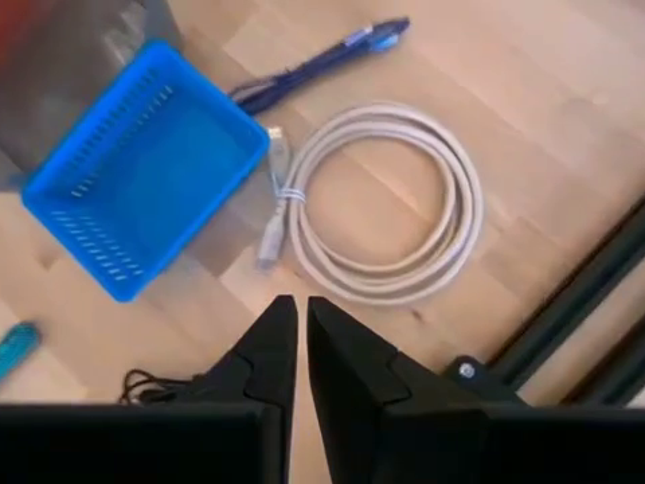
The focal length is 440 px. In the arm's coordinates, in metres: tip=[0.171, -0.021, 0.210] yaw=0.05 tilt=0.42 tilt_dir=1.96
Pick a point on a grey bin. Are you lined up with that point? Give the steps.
Grey bin: pixel (3, 98)
Where the gripper would land: (320, 274)
Error right in the picture: about -0.273 m
Error up in the picture: about 0.150 m
Picture right, in the arm's axes = (cos(yaw), sin(yaw)) = (cos(0.05), sin(0.05)) = (0.999, 0.050)
Picture up, in the arm's axes = (-sin(yaw), cos(yaw)) = (-0.050, 0.999)
Move = error right * picture right + error up * picture up = -0.273 * (0.999, 0.050) + 0.150 * (-0.050, 0.999) = (-0.280, 0.136) m
Goal = tip + move = (0.171, -0.021) + (-0.280, 0.136) = (-0.109, 0.115) m
Length of the move = sqrt((-0.280)^2 + 0.136^2) = 0.311 m
Lined up (within 0.02 m)? 0.311 >= 0.02, so no
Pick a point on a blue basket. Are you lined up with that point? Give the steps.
Blue basket: pixel (164, 147)
Where the gripper would land: (320, 274)
Error right in the picture: about -0.125 m
Error up in the picture: about 0.102 m
Picture right, in the arm's axes = (cos(yaw), sin(yaw)) = (cos(0.05), sin(0.05)) = (0.999, 0.050)
Picture up, in the arm's axes = (-sin(yaw), cos(yaw)) = (-0.050, 0.999)
Move = error right * picture right + error up * picture up = -0.125 * (0.999, 0.050) + 0.102 * (-0.050, 0.999) = (-0.130, 0.096) m
Goal = tip + move = (0.171, -0.021) + (-0.130, 0.096) = (0.041, 0.075) m
Length of the move = sqrt((-0.130)^2 + 0.096^2) = 0.162 m
Lined up (within 0.02 m)? 0.162 >= 0.02, so no
